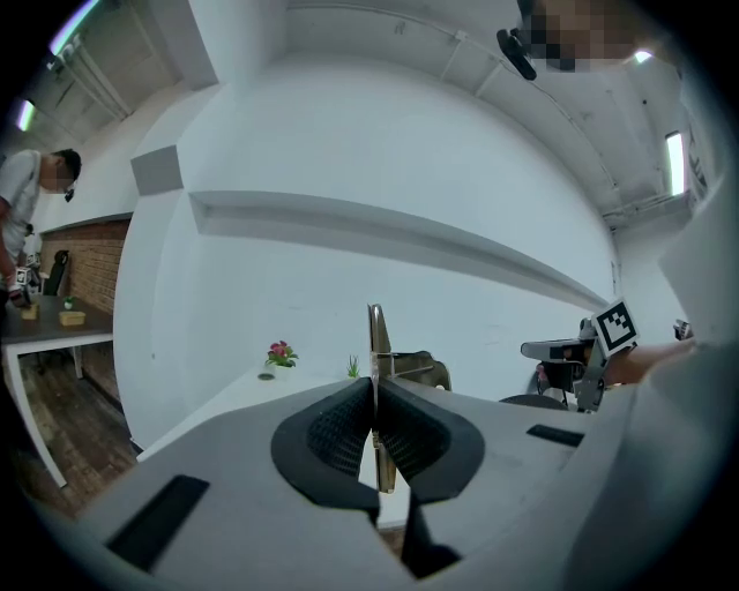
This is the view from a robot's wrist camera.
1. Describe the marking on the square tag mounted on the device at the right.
A black-and-white fiducial marker pattern
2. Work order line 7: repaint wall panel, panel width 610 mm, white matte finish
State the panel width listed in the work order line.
610 mm
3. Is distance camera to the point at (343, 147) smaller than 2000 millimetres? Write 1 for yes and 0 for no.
1
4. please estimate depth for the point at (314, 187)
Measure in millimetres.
633 millimetres
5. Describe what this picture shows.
A fisheye view from a gripper with black fingers holding a thin metallic object near a white table with small potted plants, in a white-walled room where people are working with similar devices.
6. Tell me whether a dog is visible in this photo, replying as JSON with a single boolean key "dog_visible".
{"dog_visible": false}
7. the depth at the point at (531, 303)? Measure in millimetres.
1052 millimetres
